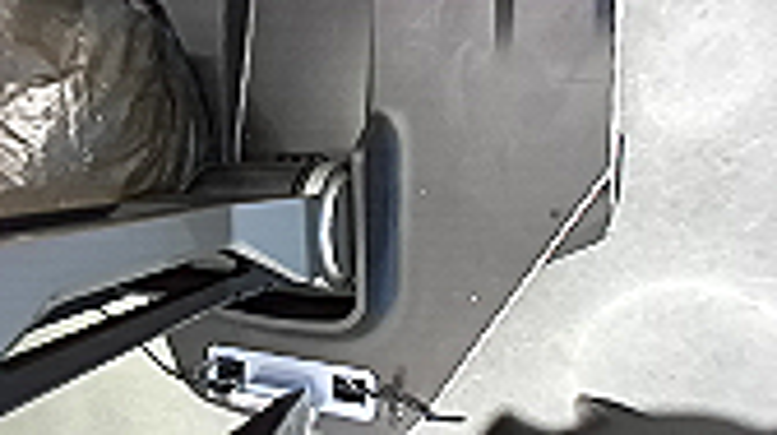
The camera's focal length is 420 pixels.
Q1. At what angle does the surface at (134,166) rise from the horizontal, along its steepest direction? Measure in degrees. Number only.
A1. 70

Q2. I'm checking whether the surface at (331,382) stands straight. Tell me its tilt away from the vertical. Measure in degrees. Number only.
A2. 85

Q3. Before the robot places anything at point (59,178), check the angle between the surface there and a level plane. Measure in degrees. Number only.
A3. 49

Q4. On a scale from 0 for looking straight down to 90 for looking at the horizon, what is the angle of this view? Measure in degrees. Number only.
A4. 20

